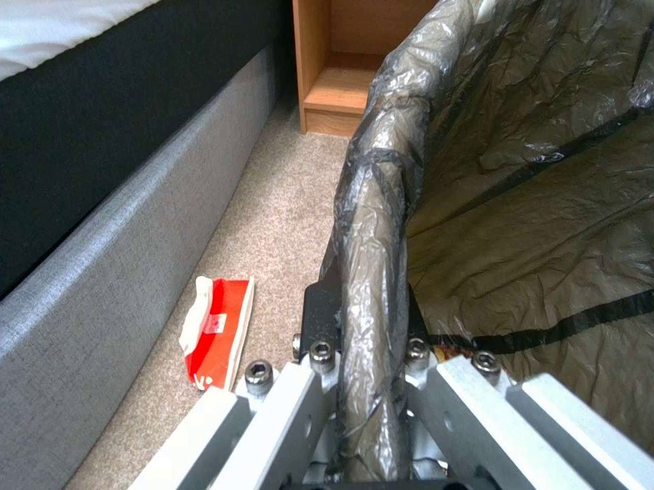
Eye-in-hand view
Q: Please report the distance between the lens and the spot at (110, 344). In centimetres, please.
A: Maybe 47.6 centimetres.
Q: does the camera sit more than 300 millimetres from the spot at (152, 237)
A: yep
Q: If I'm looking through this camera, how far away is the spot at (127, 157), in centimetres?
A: Depth: 48.4 centimetres.
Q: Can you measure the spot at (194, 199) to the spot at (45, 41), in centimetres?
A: I get 27.3 centimetres.
